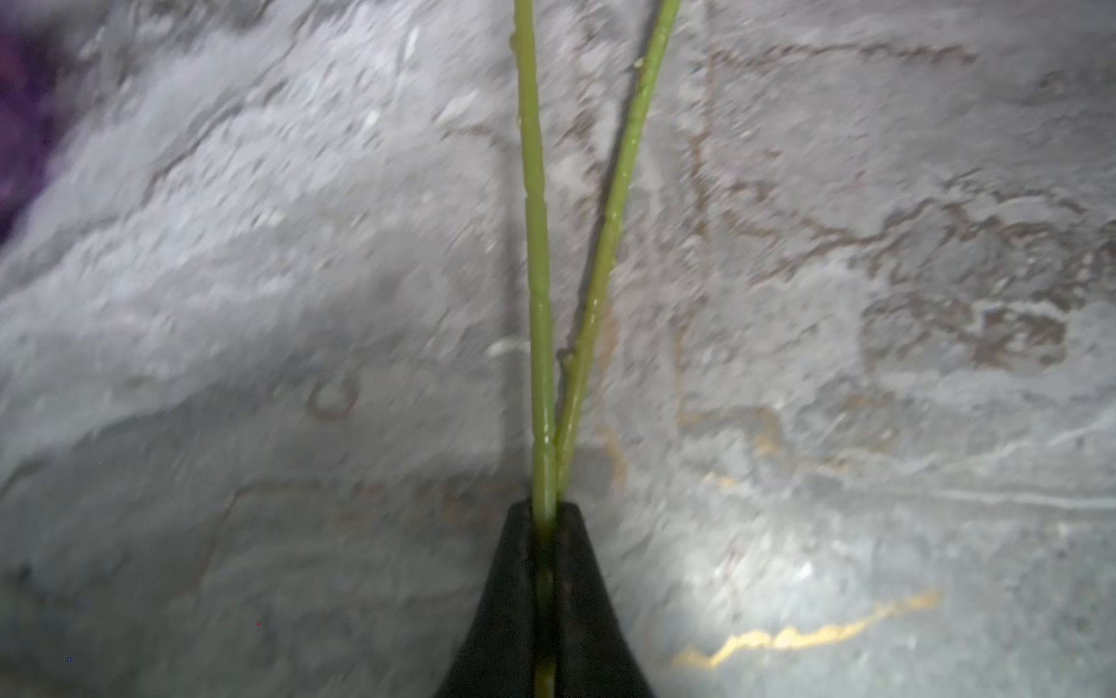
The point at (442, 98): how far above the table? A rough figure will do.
It's 0cm up.

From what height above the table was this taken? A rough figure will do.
The camera is at 10cm.

